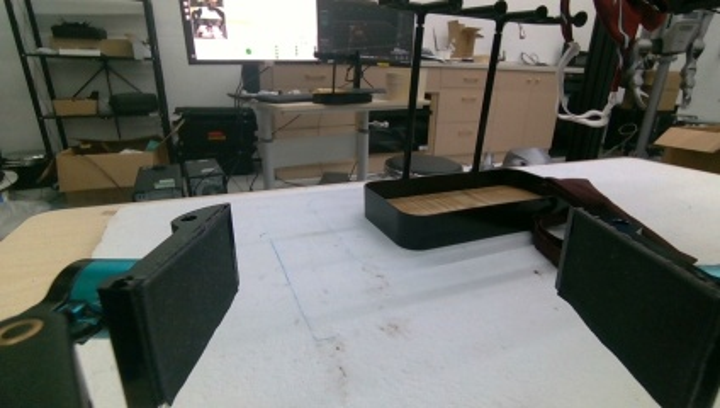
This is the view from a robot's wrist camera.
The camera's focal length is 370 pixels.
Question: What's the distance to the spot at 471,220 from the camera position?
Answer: Around 30.1 cm.

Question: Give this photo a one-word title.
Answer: Workspace

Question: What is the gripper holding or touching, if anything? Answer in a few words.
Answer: Nothing, it's empty

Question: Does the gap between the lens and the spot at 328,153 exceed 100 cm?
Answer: Yes

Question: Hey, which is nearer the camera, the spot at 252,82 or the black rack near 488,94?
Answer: The black rack near 488,94 is closer to the camera.

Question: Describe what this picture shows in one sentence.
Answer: Open black gripper jaws face a white tabletop with a black stand that has a wooden base tray and a dark red strap-like item, in a cluttered lab with shelves, drawers, boxes and monitors behind.

